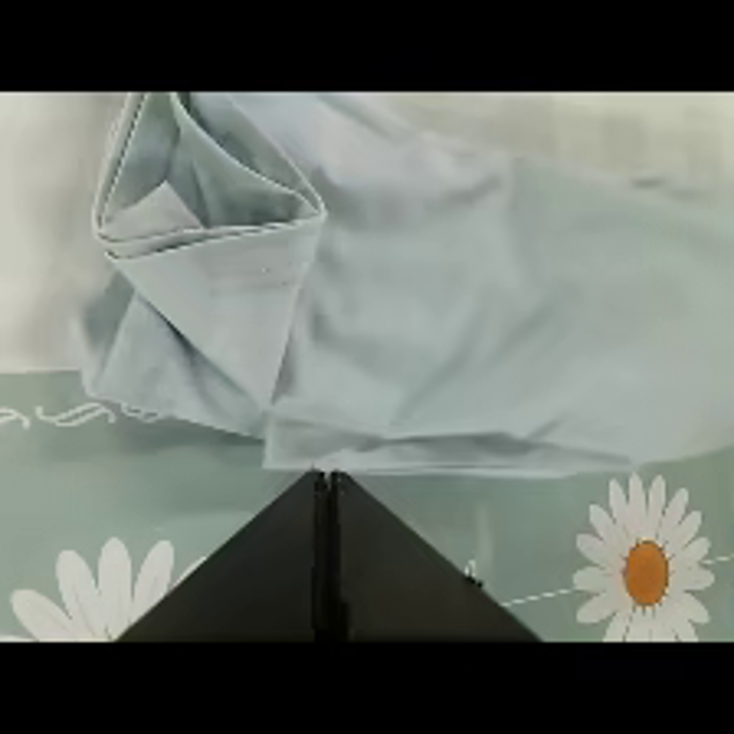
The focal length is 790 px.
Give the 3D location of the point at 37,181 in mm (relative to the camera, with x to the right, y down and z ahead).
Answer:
(-127, -82, 327)

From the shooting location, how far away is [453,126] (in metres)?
0.432

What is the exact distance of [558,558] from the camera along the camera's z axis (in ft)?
1.441

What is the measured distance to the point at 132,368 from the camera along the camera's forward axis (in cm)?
33.2

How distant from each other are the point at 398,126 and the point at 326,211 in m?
0.067

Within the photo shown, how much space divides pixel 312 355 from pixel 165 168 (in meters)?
0.109

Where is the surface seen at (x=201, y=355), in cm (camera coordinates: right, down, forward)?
(-6.2, -1.1, 34.9)

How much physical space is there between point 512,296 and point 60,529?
0.265m

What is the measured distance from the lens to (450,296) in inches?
16.64

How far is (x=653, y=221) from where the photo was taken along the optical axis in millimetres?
492

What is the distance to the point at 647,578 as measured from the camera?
0.469 meters

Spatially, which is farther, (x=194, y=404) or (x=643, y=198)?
(x=643, y=198)

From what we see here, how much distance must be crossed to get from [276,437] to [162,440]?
0.054 meters

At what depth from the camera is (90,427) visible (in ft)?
1.077

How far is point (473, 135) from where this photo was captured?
17.23 inches

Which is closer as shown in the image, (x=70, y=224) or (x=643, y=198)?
(x=70, y=224)

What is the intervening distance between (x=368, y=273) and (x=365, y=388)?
0.059 metres

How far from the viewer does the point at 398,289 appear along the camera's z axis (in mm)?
408

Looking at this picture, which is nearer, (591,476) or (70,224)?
(70,224)

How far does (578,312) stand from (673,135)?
153mm

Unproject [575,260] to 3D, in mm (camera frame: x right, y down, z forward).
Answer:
(137, -71, 465)
